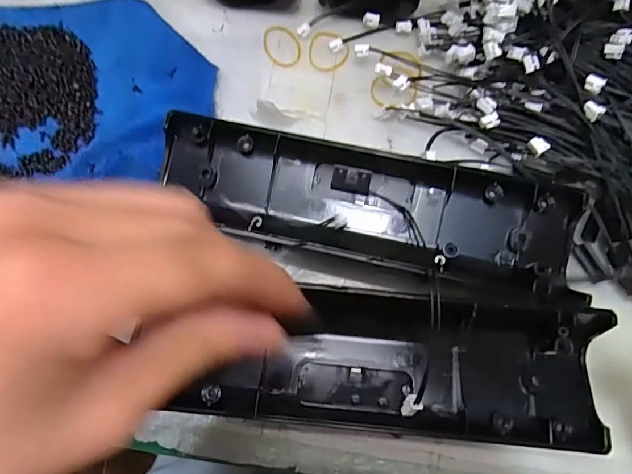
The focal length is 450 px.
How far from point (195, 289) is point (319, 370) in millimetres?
153

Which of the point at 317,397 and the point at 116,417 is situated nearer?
the point at 116,417

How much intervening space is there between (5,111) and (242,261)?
0.26 m

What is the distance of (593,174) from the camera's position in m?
0.26

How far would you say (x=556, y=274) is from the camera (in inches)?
10.06

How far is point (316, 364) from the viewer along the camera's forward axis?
0.25 metres

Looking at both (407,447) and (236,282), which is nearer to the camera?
(236,282)

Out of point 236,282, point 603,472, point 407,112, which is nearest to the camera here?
point 236,282

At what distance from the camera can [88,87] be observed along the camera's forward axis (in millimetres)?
295

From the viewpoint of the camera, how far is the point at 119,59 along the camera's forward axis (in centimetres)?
30.2

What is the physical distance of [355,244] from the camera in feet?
0.90

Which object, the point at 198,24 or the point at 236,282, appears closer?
the point at 236,282

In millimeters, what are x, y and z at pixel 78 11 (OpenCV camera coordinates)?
(-165, -156, 314)

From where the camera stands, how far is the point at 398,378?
246 millimetres

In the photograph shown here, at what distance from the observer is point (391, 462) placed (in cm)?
24.2

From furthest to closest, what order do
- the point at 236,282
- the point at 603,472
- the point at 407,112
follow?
the point at 407,112 > the point at 603,472 > the point at 236,282

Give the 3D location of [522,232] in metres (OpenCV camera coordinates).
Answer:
(0.120, -0.003, 0.263)

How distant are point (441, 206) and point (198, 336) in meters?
0.18

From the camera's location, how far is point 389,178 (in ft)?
0.91

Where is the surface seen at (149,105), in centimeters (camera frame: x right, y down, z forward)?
(-10.7, -8.5, 29.2)

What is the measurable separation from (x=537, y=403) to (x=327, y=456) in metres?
0.12

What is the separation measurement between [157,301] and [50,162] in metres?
0.23

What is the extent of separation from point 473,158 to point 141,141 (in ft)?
0.68
